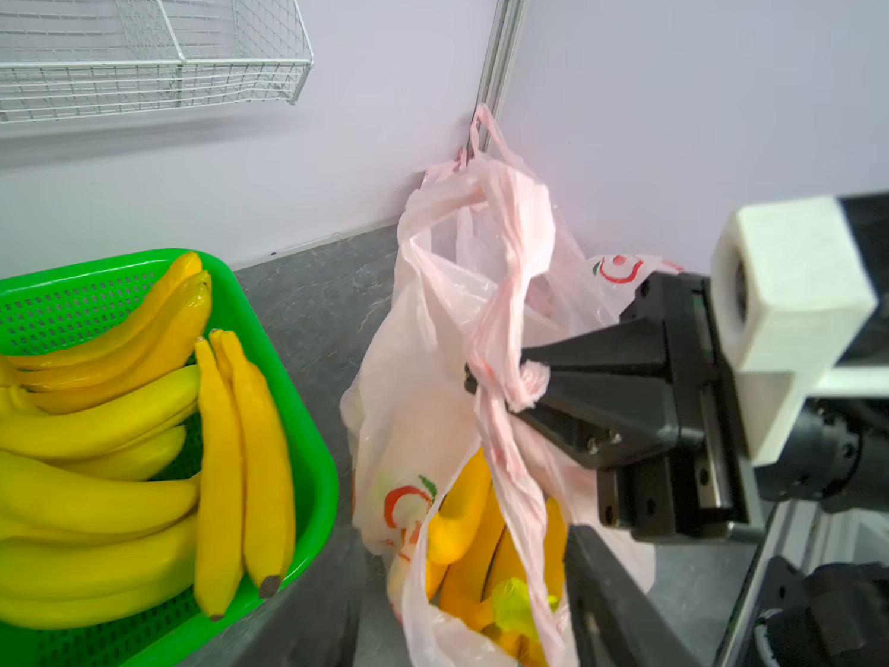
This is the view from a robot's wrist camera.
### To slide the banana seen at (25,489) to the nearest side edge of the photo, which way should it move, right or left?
left

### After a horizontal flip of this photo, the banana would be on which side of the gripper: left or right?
right

